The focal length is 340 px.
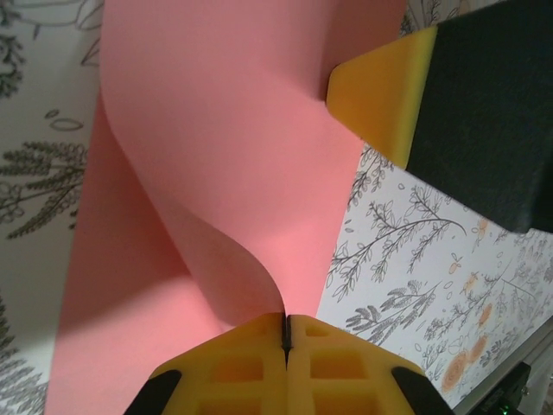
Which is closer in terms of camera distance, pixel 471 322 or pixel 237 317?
pixel 237 317

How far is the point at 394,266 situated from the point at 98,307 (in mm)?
142

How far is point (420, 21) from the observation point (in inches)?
5.48

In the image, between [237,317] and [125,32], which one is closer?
[125,32]

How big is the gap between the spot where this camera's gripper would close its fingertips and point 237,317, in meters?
0.02

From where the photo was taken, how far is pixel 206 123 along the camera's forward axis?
0.10 meters

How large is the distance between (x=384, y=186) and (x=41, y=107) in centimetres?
13.0

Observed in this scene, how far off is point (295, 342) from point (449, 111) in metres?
0.07

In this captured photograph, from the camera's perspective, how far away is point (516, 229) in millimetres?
84

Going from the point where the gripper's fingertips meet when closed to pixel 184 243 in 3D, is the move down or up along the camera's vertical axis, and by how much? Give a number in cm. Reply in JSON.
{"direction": "up", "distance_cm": 2.4}

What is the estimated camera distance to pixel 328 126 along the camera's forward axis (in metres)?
0.12

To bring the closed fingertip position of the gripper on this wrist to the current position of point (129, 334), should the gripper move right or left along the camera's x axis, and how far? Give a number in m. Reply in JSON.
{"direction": "left", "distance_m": 0.047}

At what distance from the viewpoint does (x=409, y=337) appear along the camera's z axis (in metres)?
0.21

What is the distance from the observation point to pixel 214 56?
0.304ft

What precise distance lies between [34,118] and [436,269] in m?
0.21

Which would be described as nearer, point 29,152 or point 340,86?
point 29,152

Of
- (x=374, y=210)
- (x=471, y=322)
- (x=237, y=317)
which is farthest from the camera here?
(x=471, y=322)

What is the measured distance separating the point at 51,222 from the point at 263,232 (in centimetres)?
6.3

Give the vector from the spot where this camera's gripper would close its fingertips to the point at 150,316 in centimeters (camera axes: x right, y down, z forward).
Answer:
(-4.1, -0.1, 0.9)

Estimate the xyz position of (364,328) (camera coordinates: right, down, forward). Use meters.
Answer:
(0.045, 0.064, 0.179)

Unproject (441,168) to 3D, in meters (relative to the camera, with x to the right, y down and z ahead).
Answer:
(0.042, -0.010, 0.087)

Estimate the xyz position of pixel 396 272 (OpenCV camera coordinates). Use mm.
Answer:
(63, 35, 183)

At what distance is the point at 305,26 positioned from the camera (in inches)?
4.20

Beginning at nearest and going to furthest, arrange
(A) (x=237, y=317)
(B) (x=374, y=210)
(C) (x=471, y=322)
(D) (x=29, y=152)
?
1. (D) (x=29, y=152)
2. (A) (x=237, y=317)
3. (B) (x=374, y=210)
4. (C) (x=471, y=322)

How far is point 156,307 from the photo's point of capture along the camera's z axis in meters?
0.10

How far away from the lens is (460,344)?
27.5 cm

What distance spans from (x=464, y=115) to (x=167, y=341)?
109 millimetres
